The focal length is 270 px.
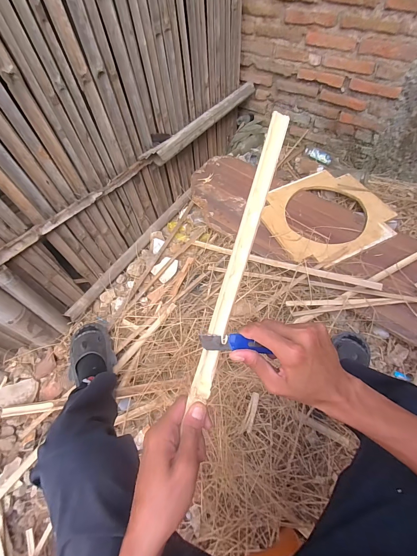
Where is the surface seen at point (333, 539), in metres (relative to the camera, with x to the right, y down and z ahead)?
(0.183, 0.383, 0.402)

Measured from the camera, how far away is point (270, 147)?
1.083 feet

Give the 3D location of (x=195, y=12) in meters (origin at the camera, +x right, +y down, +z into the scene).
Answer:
(-0.044, -0.907, 0.937)

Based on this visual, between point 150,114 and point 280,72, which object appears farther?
point 280,72

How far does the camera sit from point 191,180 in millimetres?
1331

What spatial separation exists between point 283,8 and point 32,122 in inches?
44.52

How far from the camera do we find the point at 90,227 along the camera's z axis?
3.171 feet

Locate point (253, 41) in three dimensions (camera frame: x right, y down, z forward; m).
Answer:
(0.207, -1.102, 1.276)

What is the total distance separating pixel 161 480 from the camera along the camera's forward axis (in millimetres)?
275

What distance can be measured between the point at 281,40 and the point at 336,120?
42.3cm

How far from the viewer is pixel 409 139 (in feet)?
3.890

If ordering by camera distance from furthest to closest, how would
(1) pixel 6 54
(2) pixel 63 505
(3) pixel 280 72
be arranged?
(3) pixel 280 72
(1) pixel 6 54
(2) pixel 63 505

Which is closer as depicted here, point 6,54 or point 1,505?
point 6,54

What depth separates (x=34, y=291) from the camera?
855mm

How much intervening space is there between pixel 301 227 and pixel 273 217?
0.123 metres

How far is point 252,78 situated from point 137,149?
81.7 cm

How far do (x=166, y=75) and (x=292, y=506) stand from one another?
4.496ft

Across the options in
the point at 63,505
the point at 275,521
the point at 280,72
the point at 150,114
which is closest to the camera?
the point at 63,505

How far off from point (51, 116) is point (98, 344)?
2.156 ft

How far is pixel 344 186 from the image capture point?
1.184 metres

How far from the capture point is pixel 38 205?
78.6 centimetres

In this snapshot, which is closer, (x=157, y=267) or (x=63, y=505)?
(x=63, y=505)

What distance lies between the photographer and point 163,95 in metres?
0.987
